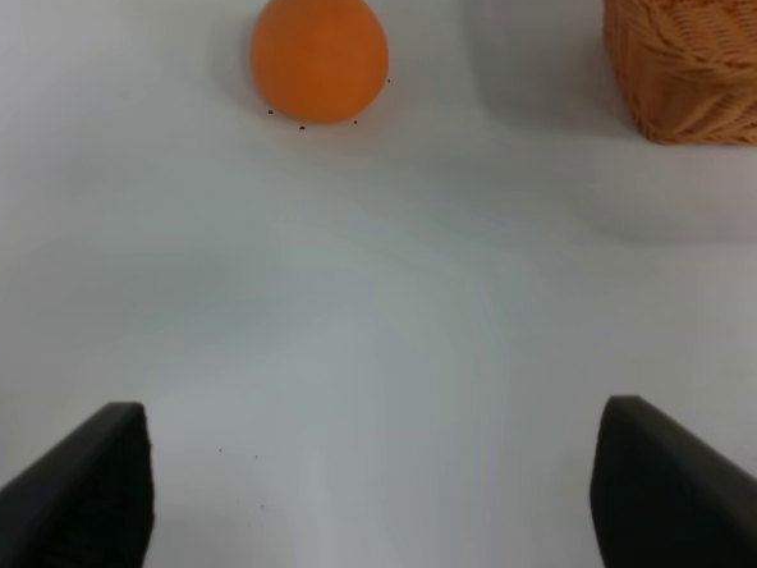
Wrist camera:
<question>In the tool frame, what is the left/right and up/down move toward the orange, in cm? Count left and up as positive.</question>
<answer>(2.2, 1.7)</answer>
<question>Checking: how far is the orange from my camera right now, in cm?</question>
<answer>43.5</answer>
